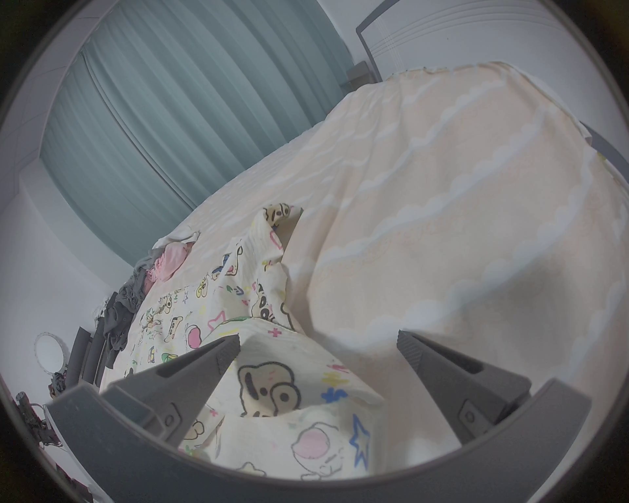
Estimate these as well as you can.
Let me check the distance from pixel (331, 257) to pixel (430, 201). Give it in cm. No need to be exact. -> approx. 10 centimeters
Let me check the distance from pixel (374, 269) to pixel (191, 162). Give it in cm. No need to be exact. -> approx. 159 centimeters
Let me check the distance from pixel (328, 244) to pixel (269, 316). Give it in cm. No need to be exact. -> approx. 9 centimeters
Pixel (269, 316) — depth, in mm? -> approx. 115 millimeters
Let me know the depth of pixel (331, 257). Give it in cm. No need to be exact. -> approx. 15 centimeters
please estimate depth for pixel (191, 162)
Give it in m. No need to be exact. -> approx. 1.08 meters
